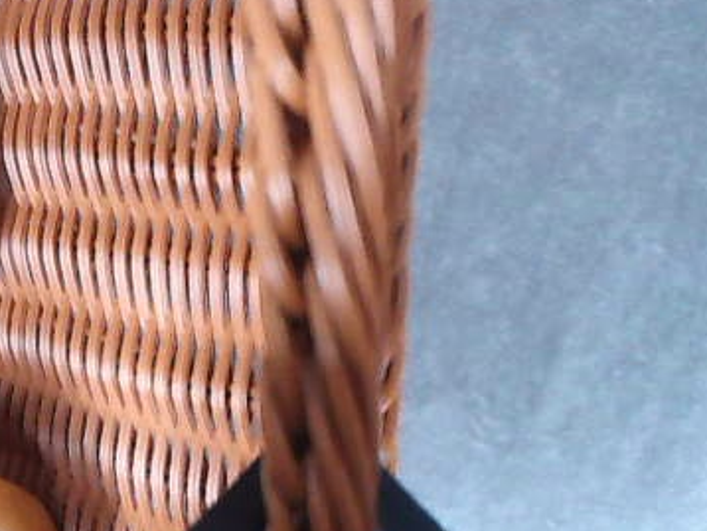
**How far away does the point at column 107, row 470 sit from the point where this was shot? Use inches.**
7.7

**Compute the depth of the point at column 117, row 496 in camera coordinates. Use inches.**
7.6

**Under 6 in from the camera, the point at column 2, row 460? Yes or no?**
No.

**Tell me the distance between the camera and the point at column 115, row 184. Use inches.**
7.3

**In this image, is the point at column 137, row 249 over 10 in away from the camera? Yes or no?**
No.

**Estimate, in the real 3D scene, the distance from the point at column 117, row 496 to the point at column 2, row 460. Use inches.**
1.6

**which one closer to camera, the point at column 698, row 241 or the point at column 356, row 243?**
point at column 356, row 243

**distance from the point at column 137, row 249 to the point at column 107, row 470? Use inches.**
2.0

